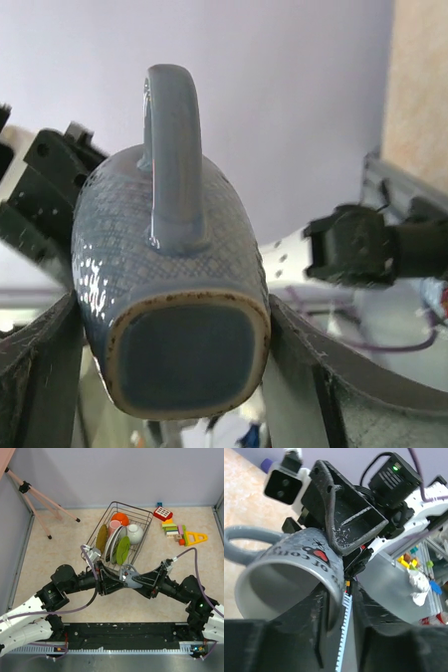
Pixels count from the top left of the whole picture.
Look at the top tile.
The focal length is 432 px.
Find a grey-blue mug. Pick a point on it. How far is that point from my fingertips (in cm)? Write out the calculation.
Where the fingertips would meet: pixel (174, 301), depth ~ 14.9 cm
Grey-blue mug: pixel (167, 249), depth ~ 11.0 cm
Ahead = object depth - fingertip depth = 11.0 - 14.9 = -3.9 cm
Right of the fingertips ~ -0.1 cm
Down from the fingertips ~ -1.9 cm
Straight-line distance = sqrt(ahead**2 + right**2 + down**2) = sqrt((-3.9)**2 + (-0.1)**2 + (-1.9)**2) = 4.3 cm
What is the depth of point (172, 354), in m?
0.112
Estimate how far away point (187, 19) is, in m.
0.670
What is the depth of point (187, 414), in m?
0.121
